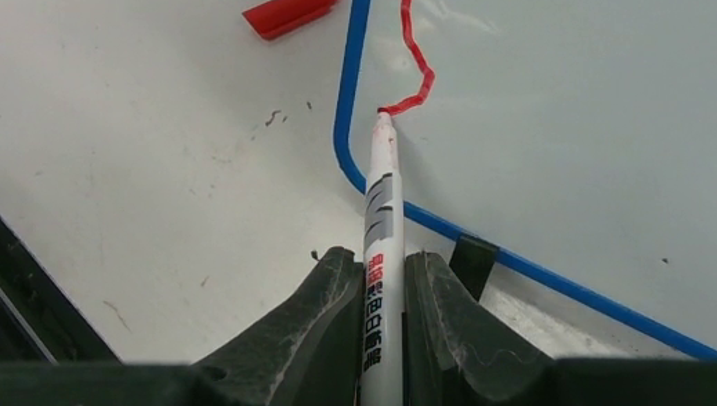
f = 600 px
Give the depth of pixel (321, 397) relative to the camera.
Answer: Depth: 2.6 inches.
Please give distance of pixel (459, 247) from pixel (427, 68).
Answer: Close to 2.2 inches.
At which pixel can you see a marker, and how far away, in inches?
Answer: (380, 217), 6.0 inches
